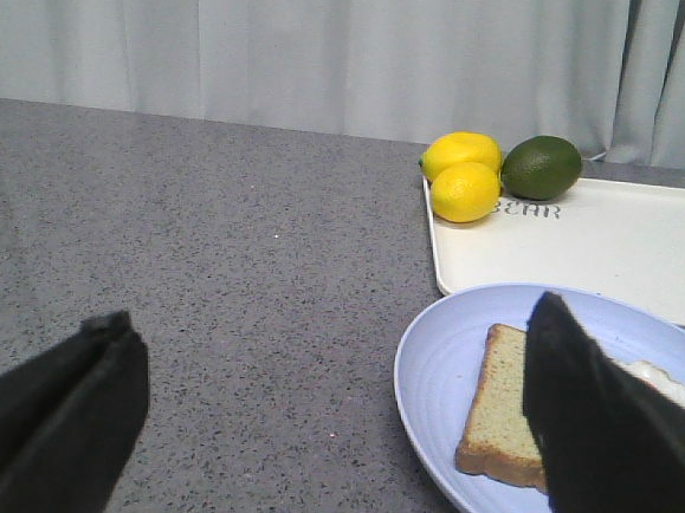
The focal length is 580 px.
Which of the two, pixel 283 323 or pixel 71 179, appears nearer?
pixel 283 323

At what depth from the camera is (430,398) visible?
1.160ft

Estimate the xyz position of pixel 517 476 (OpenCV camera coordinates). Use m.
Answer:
(0.091, 0.114, 0.307)

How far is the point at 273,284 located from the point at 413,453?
18.0cm

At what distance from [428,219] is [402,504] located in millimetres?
318

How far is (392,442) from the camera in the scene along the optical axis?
1.099 ft

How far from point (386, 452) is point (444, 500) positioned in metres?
0.040

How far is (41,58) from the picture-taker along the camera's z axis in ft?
2.384

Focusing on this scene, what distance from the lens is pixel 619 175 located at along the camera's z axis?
2.350ft

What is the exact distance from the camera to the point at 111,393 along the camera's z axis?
0.088 m

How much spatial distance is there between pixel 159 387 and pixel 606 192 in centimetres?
52.8

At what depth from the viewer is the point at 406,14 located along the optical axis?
0.674m

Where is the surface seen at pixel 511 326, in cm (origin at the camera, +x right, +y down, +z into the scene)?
(12.1, 5.0, 41.7)

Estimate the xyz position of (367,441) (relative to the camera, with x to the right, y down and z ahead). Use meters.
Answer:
(0.014, 0.105, 0.334)

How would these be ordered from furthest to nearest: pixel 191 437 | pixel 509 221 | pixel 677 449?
pixel 509 221, pixel 191 437, pixel 677 449

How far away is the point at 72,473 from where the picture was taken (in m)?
0.080

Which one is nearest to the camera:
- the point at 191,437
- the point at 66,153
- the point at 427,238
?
the point at 191,437

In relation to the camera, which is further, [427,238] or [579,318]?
[427,238]

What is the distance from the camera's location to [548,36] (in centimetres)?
67.6

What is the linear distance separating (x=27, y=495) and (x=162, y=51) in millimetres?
721

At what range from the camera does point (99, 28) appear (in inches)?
27.57

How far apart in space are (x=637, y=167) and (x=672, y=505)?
0.769 m

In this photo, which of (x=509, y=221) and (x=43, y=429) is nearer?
(x=43, y=429)
